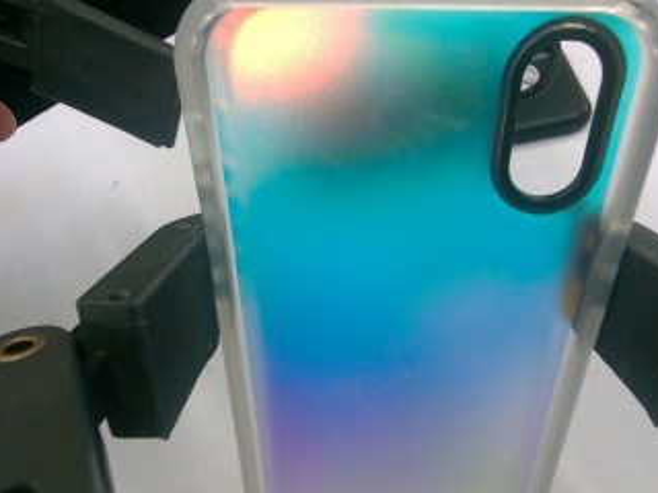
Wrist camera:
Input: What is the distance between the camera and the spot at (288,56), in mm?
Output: Its depth is about 67 millimeters.
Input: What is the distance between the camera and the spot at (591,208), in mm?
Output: Its depth is about 68 millimeters.
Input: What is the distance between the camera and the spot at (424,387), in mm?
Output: Its depth is about 88 millimeters.
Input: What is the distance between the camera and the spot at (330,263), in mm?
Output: Its depth is about 80 millimeters.
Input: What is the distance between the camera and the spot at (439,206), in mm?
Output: Its depth is about 71 millimeters.
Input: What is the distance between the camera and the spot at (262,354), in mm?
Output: Its depth is about 89 millimeters.
